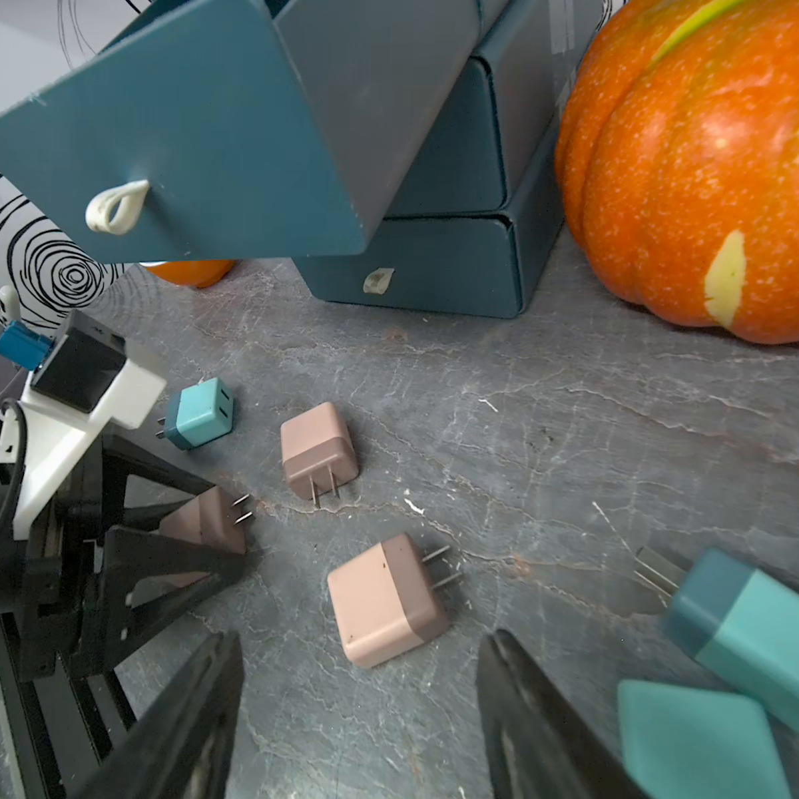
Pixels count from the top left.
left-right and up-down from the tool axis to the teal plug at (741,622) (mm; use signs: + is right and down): (118, 32)
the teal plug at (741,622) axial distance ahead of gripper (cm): 3.3
